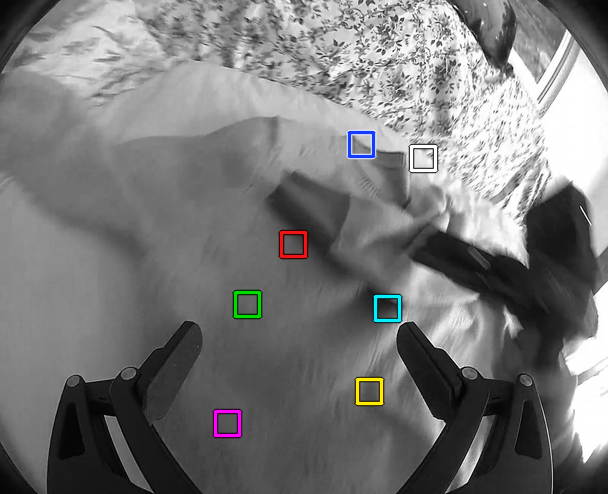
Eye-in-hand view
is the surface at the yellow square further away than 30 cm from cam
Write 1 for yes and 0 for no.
0
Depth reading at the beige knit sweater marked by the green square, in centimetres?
about 15.6 cm
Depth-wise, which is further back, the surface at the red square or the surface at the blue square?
the surface at the blue square
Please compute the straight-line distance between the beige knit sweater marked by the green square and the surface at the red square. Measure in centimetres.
about 6.3 cm
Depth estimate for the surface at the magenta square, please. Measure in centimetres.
about 11.2 cm
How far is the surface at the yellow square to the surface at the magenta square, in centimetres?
about 11.2 cm
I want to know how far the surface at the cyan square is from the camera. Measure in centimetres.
about 20.3 cm
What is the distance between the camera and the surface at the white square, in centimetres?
about 42.5 cm
